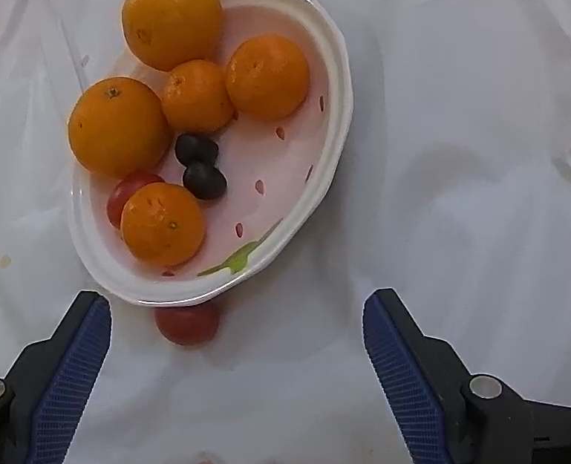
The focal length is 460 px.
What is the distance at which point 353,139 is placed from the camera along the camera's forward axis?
20.4cm

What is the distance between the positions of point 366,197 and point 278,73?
7.6 cm

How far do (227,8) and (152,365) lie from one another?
218 millimetres

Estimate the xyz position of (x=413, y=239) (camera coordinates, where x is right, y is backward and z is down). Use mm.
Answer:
(53, -186, 4)

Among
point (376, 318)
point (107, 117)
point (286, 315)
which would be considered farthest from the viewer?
point (107, 117)

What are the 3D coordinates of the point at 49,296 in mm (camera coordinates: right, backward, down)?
(-160, -283, 48)

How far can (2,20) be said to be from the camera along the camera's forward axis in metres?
0.390

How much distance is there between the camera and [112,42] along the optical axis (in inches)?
12.45

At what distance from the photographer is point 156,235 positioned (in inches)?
8.71

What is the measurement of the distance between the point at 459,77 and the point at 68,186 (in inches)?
10.33

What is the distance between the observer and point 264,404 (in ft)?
0.673

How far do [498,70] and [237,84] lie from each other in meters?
0.129

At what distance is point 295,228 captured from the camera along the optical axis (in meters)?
0.190

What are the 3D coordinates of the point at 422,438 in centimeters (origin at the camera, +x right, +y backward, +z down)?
(2.7, -8.1, 4.1)

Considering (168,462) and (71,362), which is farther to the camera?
(168,462)

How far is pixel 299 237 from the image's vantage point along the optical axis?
216 millimetres

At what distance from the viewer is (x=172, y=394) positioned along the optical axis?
0.232 meters

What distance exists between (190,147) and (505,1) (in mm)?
184

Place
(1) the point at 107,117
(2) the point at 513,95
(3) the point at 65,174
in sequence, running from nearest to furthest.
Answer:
(2) the point at 513,95, (1) the point at 107,117, (3) the point at 65,174

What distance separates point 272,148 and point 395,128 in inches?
2.91

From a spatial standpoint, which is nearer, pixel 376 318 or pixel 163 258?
pixel 376 318

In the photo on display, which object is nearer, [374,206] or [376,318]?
[376,318]

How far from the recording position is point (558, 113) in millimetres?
167
